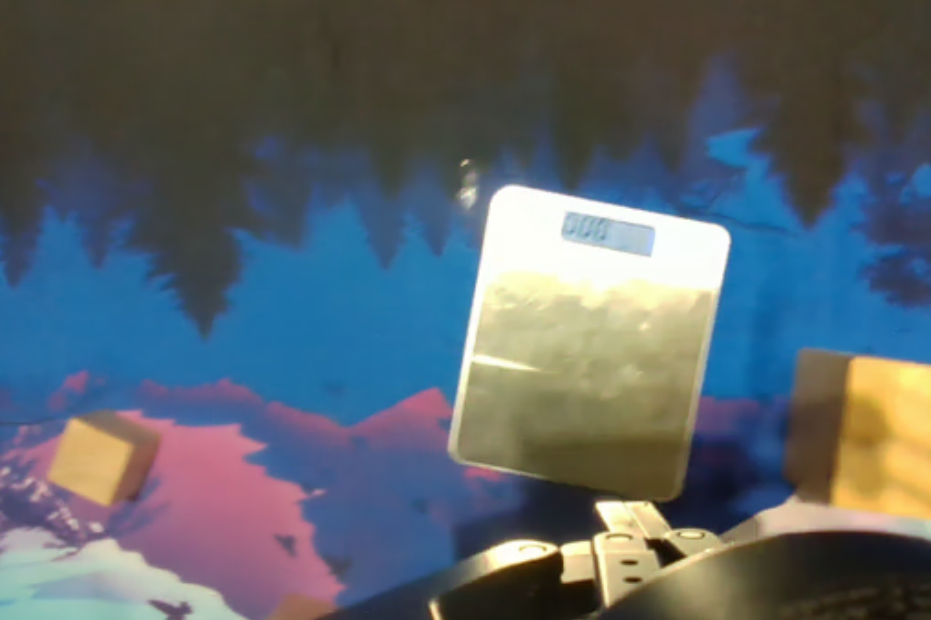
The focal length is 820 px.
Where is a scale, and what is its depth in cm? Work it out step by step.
Location: (599, 280)
Edge pixels: (560, 481), (613, 206)
Apparent span = √((613 − 560)² + (481 − 206)²) = 280 px
Physical span ≈ 12.6 cm
Distance from the camera = focal length × physical span ÷ apparent span = 820 × 12.6 ÷ 280 = 36.9 cm
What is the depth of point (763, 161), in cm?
37.5
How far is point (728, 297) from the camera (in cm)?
37.7
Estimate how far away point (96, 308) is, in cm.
38.1
